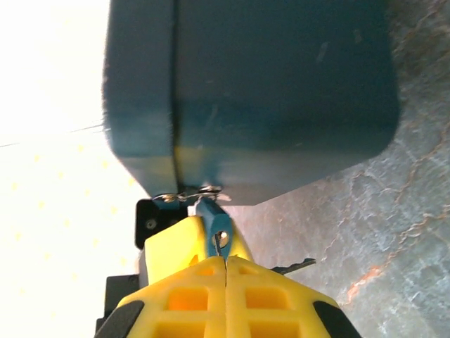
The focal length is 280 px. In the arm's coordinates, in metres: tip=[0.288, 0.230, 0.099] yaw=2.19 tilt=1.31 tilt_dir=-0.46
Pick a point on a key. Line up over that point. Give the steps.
Key: at (218, 243)
Going straight down, the gripper lands at: (429, 206)
Offset right in the picture ≈ -0.018 m
Offset up in the picture ≈ -0.022 m
Picture right, in the arm's axes = (cos(yaw), sin(yaw)) = (cos(2.19), sin(2.19)) = (-0.580, 0.814)
Picture up, in the arm's axes = (-sin(yaw), cos(yaw)) = (-0.814, -0.580)
Move = offset right × picture right + offset up × picture up = -0.018 × (-0.580, 0.814) + (-0.022) × (-0.814, -0.580) = (0.028, -0.002) m
Target = tip + move = (0.288, 0.230) + (0.028, -0.002) = (0.316, 0.228) m
Length of the move = √(0.028² + (-0.002)²) = 0.028 m
Lined up to begin with (within 0.02 m)? 0.028 ≥ 0.02, so no
